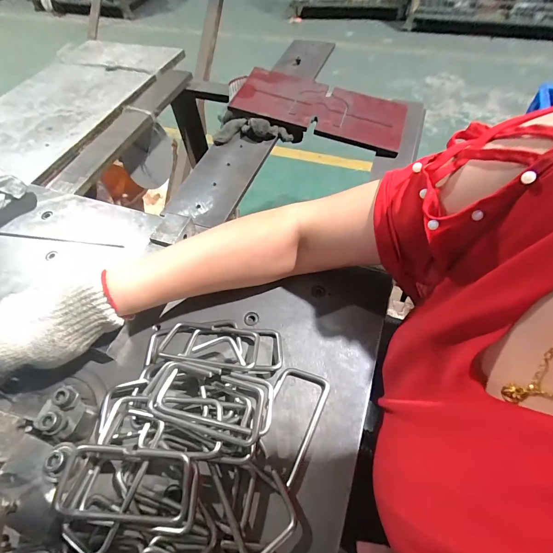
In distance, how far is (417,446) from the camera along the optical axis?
24.5 centimetres

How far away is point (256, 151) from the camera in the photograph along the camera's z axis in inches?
21.09

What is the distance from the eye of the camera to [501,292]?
0.761ft

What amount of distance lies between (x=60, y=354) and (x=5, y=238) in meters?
0.274

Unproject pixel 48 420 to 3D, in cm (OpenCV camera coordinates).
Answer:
(-20.5, 12.9, 28.3)

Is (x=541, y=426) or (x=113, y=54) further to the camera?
(x=113, y=54)

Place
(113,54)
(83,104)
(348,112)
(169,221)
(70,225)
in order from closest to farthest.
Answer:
(169,221)
(70,225)
(348,112)
(83,104)
(113,54)

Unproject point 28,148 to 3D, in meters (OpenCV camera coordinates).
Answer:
(-0.482, -0.248, 0.614)

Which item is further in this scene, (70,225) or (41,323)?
(70,225)

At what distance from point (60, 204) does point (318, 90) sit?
50.2 centimetres

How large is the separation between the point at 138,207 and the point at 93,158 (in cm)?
45.7

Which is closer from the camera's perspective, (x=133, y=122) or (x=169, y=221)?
(x=169, y=221)

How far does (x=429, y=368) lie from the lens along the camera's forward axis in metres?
0.285

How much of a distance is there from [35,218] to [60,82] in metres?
0.505

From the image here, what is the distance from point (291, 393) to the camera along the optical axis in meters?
0.320

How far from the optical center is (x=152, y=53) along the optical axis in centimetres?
88.0

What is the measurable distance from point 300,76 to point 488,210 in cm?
56.0

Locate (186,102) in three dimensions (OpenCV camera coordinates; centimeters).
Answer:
(-22.5, -43.5, 79.2)

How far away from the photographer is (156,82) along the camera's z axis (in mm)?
762

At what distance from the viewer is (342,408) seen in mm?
311

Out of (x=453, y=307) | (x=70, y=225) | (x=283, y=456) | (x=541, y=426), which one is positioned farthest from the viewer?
(x=70, y=225)

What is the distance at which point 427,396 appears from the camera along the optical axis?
0.281 meters

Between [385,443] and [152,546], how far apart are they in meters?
0.210
